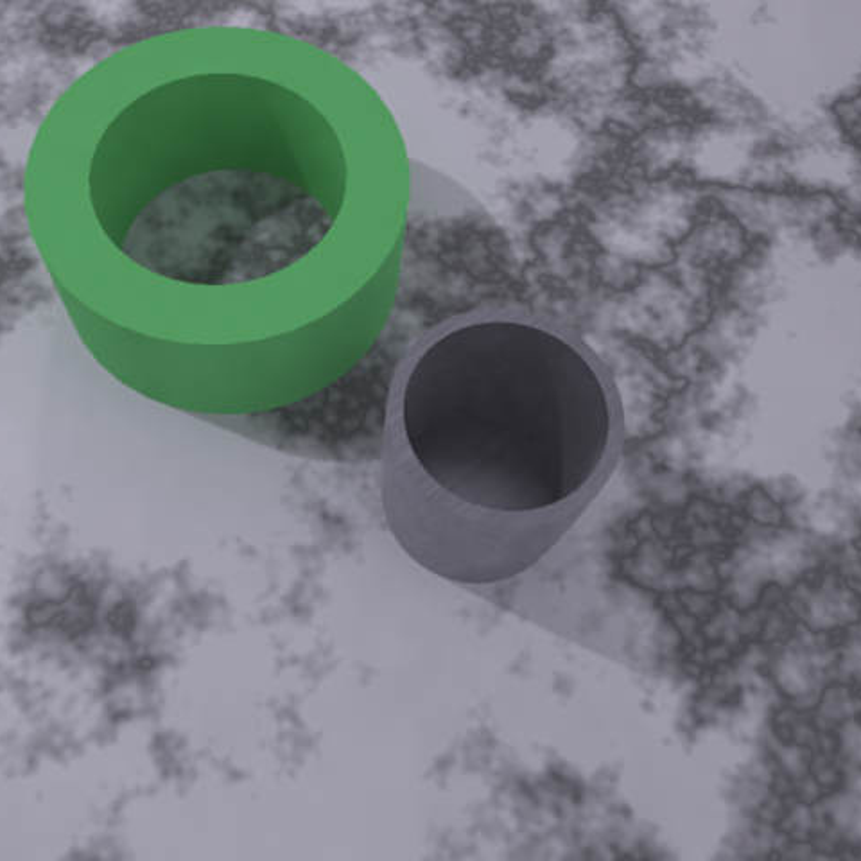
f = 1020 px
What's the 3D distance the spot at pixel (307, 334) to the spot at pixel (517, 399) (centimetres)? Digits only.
6.7
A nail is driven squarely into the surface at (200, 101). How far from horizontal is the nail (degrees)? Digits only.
0
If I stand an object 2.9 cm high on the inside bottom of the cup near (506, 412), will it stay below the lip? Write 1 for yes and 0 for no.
1
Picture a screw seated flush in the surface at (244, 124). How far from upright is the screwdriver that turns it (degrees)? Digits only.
90
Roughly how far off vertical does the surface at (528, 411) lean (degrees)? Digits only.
3
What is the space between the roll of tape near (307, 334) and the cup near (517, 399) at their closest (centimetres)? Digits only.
2.7
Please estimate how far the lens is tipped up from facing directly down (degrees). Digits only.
23
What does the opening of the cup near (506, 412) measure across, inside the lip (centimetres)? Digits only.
5.2
